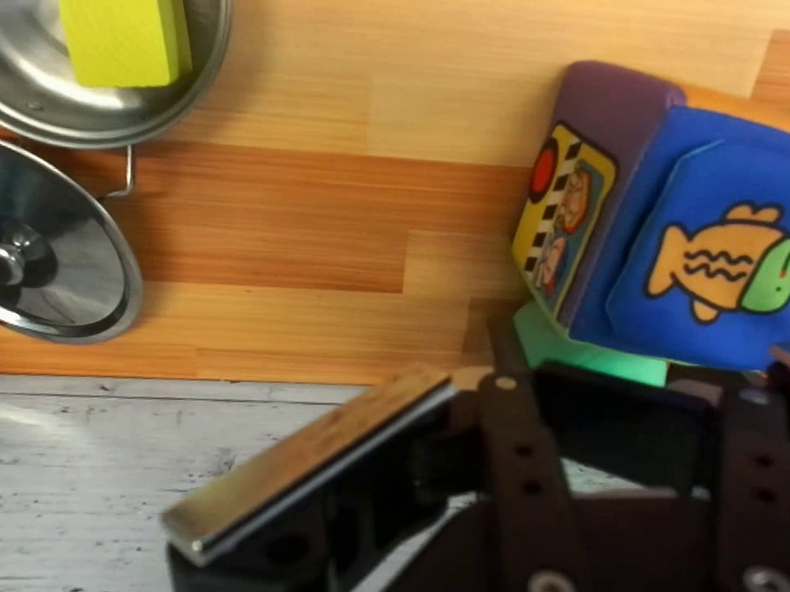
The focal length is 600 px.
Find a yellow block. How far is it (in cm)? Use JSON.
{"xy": [125, 34], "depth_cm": 18.8}
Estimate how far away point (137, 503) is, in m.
0.23
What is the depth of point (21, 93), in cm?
20.7
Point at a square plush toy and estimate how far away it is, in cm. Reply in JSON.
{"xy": [706, 198], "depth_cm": 16.5}
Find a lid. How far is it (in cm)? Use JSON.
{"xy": [8, 231], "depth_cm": 22.6}
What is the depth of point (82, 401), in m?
0.27
